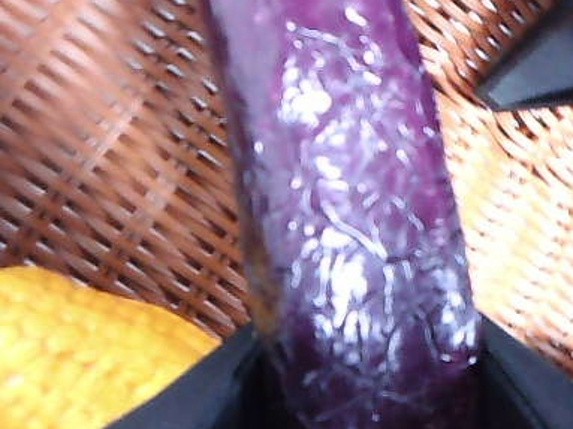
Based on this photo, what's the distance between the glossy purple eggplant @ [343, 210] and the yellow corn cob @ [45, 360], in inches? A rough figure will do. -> The distance is about 4 inches.
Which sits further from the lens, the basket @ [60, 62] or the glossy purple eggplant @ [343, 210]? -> The basket sits farther back.
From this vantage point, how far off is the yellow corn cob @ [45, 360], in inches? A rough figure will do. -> Estimated at 7 inches.
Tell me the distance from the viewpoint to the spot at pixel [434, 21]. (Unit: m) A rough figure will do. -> Close to 0.22 meters.
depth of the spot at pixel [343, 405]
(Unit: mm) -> Close to 88 millimeters.
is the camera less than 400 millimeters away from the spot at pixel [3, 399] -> Yep
